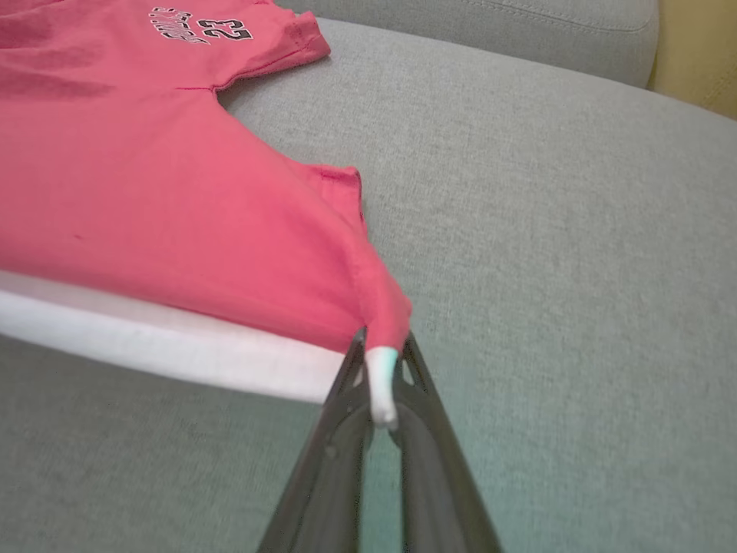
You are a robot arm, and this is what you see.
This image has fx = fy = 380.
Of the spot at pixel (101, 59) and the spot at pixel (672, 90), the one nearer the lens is the spot at pixel (101, 59).
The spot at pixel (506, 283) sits 21.7cm from the camera.
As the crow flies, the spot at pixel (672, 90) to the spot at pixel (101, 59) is 52.3cm.
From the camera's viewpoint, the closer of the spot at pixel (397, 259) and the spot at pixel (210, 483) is the spot at pixel (210, 483).
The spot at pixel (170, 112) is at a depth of 23.0cm.
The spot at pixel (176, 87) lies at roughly 24.6cm from the camera.
